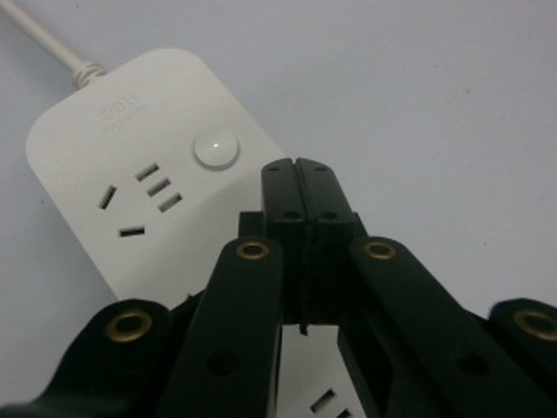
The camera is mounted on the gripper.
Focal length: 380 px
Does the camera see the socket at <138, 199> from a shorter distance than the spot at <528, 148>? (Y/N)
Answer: Y
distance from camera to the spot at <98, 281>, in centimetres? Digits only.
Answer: 14
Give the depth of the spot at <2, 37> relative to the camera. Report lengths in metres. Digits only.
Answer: 0.17
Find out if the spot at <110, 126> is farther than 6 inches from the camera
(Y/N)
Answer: N
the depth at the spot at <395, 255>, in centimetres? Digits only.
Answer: 8
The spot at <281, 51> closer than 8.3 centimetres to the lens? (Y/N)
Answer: N
